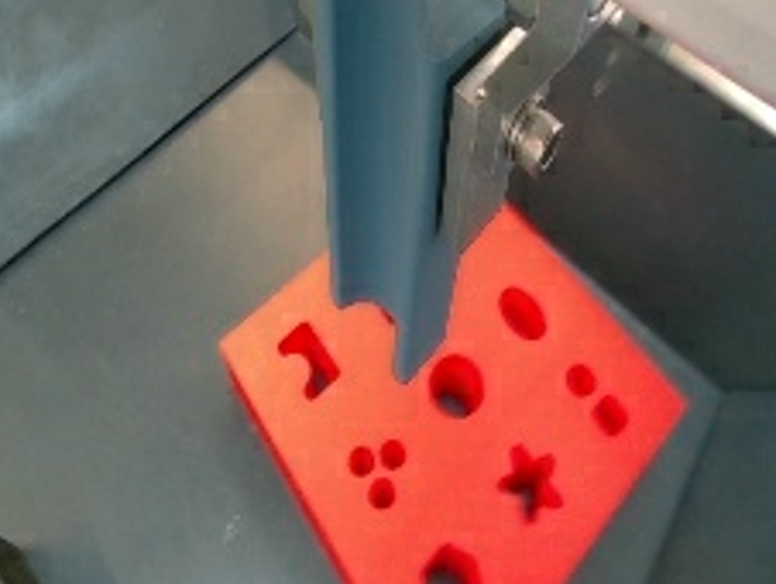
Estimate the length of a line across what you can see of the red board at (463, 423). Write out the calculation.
Actual span ≈ 23.3 cm
Edges: (323, 541), (603, 308)
Span in pixels = √((603 - 323)² + (541 - 308)²) = 364 px
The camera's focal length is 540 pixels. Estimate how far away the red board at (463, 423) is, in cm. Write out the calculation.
Distance from the camera = focal length · actual span / span in pixels = 540 · 23.3 / 364 = 34.6 cm
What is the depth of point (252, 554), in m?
0.360
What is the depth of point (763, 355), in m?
0.391
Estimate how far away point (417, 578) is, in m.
0.310
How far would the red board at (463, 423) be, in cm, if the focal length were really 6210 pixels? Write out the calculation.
Distance from the camera = focal length · actual span / span in pixels = 6210 · 23.3 / 364 = 397.5 cm
